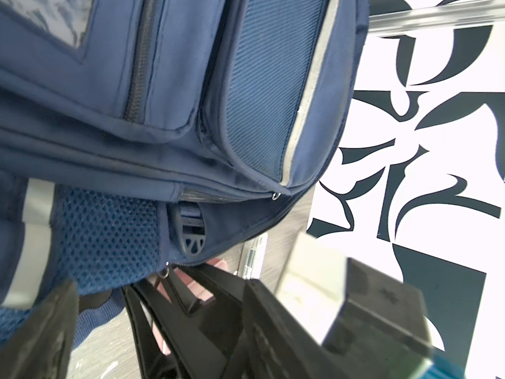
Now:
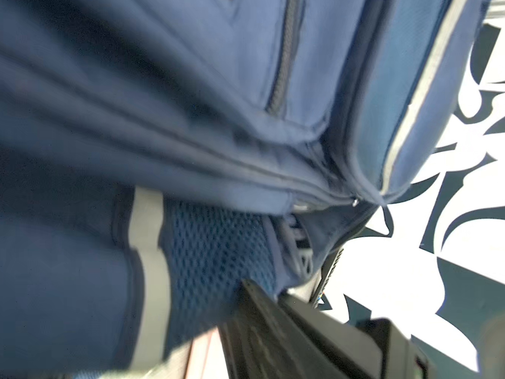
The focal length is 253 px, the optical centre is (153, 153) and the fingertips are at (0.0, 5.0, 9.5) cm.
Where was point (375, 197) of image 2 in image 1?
[275, 187]
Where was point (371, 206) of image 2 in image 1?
[288, 197]
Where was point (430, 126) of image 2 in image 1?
[324, 125]
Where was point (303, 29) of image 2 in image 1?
[157, 60]
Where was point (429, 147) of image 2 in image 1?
[328, 142]
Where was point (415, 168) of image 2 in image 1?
[320, 161]
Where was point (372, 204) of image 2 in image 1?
[285, 195]
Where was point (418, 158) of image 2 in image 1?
[320, 152]
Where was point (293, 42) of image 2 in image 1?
[147, 69]
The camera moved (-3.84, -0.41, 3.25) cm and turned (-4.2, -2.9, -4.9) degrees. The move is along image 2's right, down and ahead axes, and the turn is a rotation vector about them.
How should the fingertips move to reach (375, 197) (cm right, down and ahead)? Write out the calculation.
Same point in image 1: (275, 187)
Lens distortion: small
Without the rotation = (275, 187) rotated by (4.2, 2.9, 4.9) degrees = (287, 180)
Disparity in x = 287 - 375 = -88 px
Pixels from centre = 287 - 153 = 134 px
Depth = (focal length * move right - pixels from centre * move ahead) / disparity = (253 * (-3.84) - 134 * 3.25) / (-88) = (-971.52 - 435.5) / (-88) = -1407.02 / (-88) = 16.0 cm
Right of the camera ~ 14.0 cm
Down from the camera ~ 2.6 cm
From the fingertips = (right, down, depth) - fingertips = (14.0, 2.6, 16.0) - (0.0, 5.0, 9.5) = (14.0, -2.4, 6.5) cm
Between the fingers? no
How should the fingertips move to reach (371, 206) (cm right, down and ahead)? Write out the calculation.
Same point in image 1: (288, 197)
Lens distortion: small
Without the rotation = (288, 197) rotated by (4.2, 2.9, 4.9) degrees = (300, 191)
Disparity in x = 300 - 371 = -71 px
Pixels from centre = 300 - 153 = 147 px
Depth = (focal length * move right - pixels from centre * move ahead) / disparity = (253 * (-3.84) - 147 * 3.25) / (-71) = (-971.52 - 477.75) / (-71) = -1449.27 / (-71) = 20.4 cm
Right of the camera ~ 17.5 cm
Down from the camera ~ 4.0 cm
From the fingertips = (right, down, depth) - fingertips = (17.5, 4.0, 20.4) - (0.0, 5.0, 9.5) = (17.5, -1.0, 10.9) cm
Between the fingers? no
